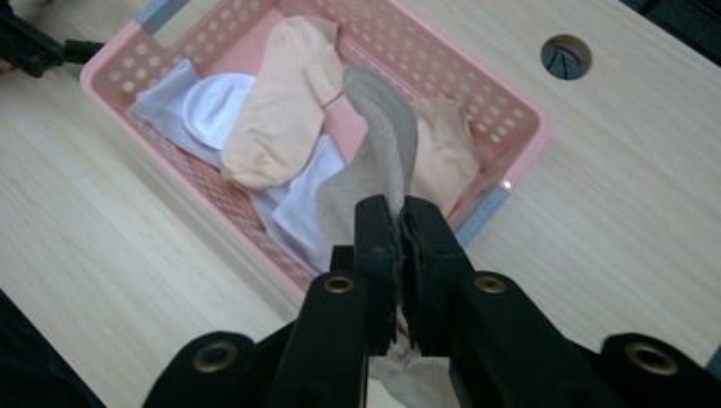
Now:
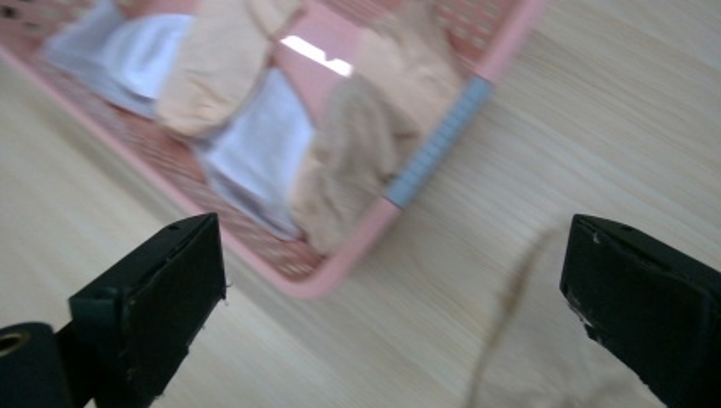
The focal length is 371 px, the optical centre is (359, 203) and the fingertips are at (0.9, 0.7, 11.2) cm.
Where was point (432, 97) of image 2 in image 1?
[454, 176]
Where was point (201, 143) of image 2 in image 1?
[258, 193]
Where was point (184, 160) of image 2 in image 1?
[244, 207]
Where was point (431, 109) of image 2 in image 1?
[452, 186]
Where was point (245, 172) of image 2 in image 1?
[301, 228]
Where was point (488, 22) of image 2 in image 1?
[507, 129]
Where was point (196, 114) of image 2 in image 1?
[259, 171]
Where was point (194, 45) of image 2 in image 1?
[258, 106]
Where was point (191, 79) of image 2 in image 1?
[256, 139]
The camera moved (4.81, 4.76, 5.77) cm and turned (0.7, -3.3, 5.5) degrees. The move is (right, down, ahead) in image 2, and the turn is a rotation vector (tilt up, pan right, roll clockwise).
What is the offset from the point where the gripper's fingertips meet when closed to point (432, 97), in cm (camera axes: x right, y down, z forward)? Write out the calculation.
In image 1: (454, 176)
Lens distortion: small
Corrected for the turn = (454, 176) rotated by (-0.7, 3.3, -5.5) degrees = (474, 170)
Disparity in y = 170 - 97 = 73 px
Pixels from centre = 170 - 203 = -33 px
Depth = (focal length * move down - pixels from centre * move ahead) / disparity = (371 * 4.76 - (-33) * 5.77) / 73 = (1765.96 - (-190.41)) / 73 = 1956.37 / 73 = 26.8 cm
Right of the camera = (x - centre x) * depth / focal length = (432 - 359) * 26.8 / 371 = 5.3 cm
Down from the camera = (y - centre y) * depth / focal length = (97 - 203) * 26.8 / 371 = -7.7 cm
Offset = (right, down, depth) - fingertips = (5.3, -7.7, 26.8) - (0.9, 0.7, 11.2) = (4.4, -8.4, 15.6) cm
Would the fingertips close on that exact spot? no
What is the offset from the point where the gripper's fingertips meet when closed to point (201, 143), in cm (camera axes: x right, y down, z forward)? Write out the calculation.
In image 1: (258, 193)
Lens distortion: small
Corrected for the turn = (258, 193) rotated by (-0.7, 3.3, -5.5) degrees = (280, 206)
Disparity in x = 280 - 201 = 79 px
Pixels from centre = 280 - 359 = -79 px
Depth = (focal length * move right - pixels from centre * move ahead) / disparity = (371 * 4.81 - (-79) * 5.77) / 79 = (1784.51 - (-455.83)) / 79 = 2240.34 / 79 = 28.4 cm
Right of the camera = (x - centre x) * depth / focal length = (201 - 359) * 28.4 / 371 = -12.1 cm
Down from the camera = (y - centre y) * depth / focal length = (143 - 203) * 28.4 / 371 = -4.6 cm
Offset = (right, down, depth) - fingertips = (-12.1, -4.6, 28.4) - (0.9, 0.7, 11.2) = (-13.0, -5.3, 17.2) cm
Would the fingertips close on that exact spot? no
